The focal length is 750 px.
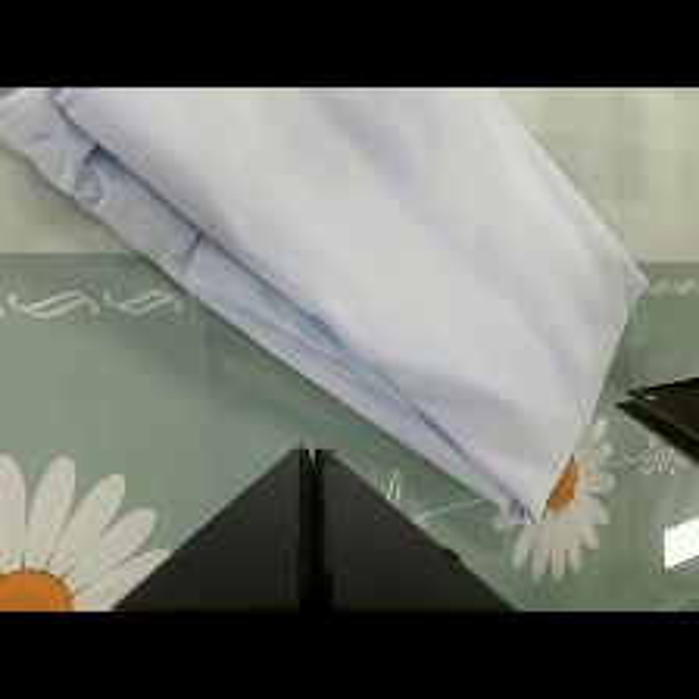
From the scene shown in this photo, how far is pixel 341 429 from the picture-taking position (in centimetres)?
35.4

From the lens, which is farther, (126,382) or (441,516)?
(441,516)

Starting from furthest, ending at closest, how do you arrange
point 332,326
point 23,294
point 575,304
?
point 575,304 → point 332,326 → point 23,294

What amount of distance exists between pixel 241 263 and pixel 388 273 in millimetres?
83

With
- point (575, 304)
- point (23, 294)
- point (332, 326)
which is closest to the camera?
point (23, 294)

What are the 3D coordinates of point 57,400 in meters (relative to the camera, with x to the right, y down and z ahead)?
(-0.098, 0.014, 0.275)

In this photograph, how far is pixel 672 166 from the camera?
1.735 feet

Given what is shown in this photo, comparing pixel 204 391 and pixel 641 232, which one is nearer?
pixel 204 391

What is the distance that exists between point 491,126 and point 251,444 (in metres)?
0.225

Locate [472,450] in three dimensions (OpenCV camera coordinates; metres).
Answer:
(0.080, 0.048, 0.407)

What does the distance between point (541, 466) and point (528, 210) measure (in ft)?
0.491

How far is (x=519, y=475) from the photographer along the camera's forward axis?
1.408 feet

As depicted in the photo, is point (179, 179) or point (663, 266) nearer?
point (179, 179)

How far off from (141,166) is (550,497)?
0.303 meters

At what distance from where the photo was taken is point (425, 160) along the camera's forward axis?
38.5 cm

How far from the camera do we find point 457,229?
39.9 cm

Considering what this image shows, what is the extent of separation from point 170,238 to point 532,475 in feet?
0.833

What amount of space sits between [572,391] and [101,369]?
294 mm

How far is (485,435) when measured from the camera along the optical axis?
0.412 metres

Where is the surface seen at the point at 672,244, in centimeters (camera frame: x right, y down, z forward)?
(24.5, -8.3, 53.0)

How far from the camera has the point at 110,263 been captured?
287mm

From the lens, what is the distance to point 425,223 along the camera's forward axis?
386mm

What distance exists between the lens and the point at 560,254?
45.2 cm
